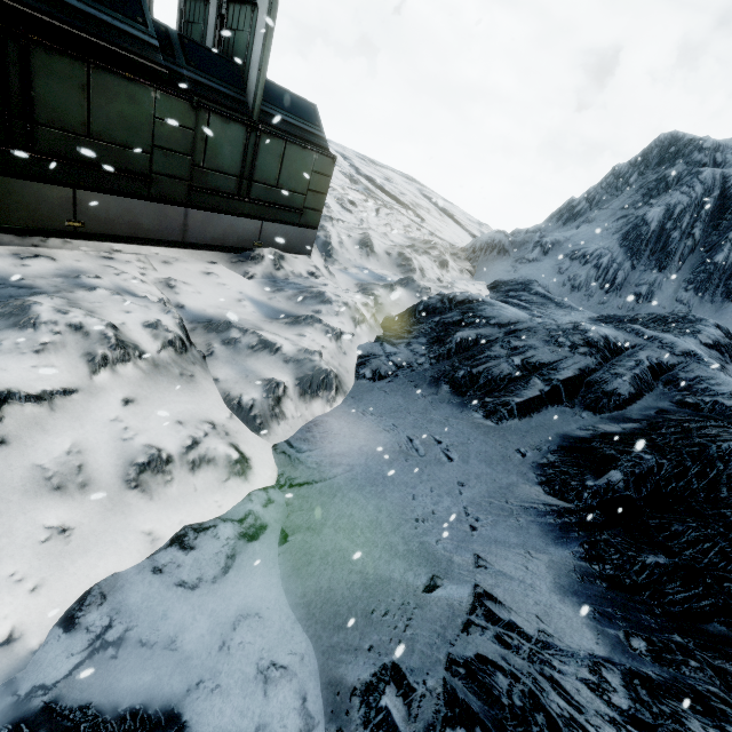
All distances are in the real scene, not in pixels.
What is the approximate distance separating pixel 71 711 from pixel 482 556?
3.62 meters

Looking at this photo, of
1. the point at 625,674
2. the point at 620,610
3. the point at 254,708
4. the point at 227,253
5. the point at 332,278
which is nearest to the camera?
the point at 254,708

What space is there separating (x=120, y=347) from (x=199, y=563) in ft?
8.42

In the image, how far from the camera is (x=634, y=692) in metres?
2.80

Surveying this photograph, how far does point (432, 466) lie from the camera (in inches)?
204

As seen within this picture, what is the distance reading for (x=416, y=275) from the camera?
14320 millimetres

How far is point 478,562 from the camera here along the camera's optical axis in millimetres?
3961

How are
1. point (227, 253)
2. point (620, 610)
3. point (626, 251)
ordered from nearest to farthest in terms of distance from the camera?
point (620, 610)
point (227, 253)
point (626, 251)

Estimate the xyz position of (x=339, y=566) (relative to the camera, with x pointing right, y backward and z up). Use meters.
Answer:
(-0.28, -3.79, -2.08)

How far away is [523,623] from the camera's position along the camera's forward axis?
11.0ft

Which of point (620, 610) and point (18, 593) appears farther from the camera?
point (620, 610)

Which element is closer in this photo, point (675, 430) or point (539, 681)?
point (539, 681)

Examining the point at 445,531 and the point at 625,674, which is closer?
the point at 625,674

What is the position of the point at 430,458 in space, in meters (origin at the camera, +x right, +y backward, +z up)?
(0.94, -5.30, -1.33)

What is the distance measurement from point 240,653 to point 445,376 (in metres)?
5.26

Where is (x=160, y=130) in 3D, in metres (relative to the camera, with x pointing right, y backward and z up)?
(-3.53, -6.29, 4.04)

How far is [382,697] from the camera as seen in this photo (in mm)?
2846

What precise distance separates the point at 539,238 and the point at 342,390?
20.0 meters

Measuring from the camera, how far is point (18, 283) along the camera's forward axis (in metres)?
4.88

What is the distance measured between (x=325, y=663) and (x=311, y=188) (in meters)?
9.27

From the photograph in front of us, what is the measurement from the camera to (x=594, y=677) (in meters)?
2.93

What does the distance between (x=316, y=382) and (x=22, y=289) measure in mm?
3963

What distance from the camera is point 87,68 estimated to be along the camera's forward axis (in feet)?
17.3
